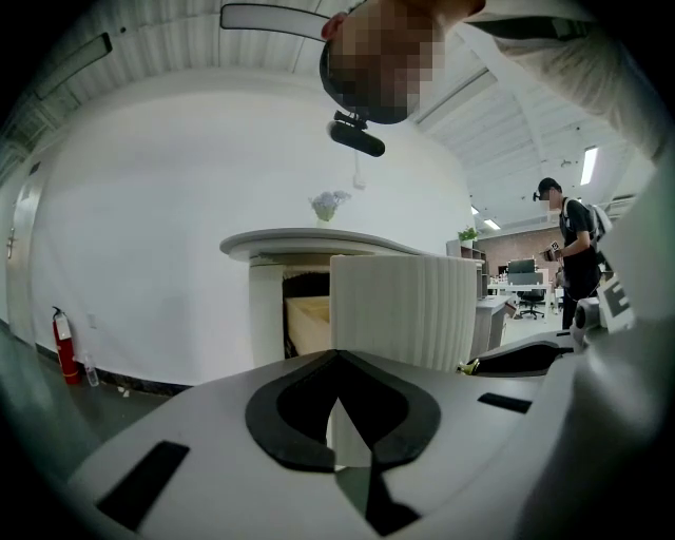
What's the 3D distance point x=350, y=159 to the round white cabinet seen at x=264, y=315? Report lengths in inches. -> 45.9
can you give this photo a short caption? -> gripper facing a white cabinet in an office
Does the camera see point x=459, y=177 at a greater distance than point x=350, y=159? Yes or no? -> Yes.
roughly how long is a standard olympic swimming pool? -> an olympic swimming pool is 50 metres long.
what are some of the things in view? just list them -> fire extinguisher, plastic bottle, flowers, white cabinet, office chair, two people
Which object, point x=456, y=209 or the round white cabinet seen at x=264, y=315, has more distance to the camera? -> point x=456, y=209
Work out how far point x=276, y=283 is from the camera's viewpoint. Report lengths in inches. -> 13.1
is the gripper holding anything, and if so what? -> it doesn't clearly seem to be holding anything
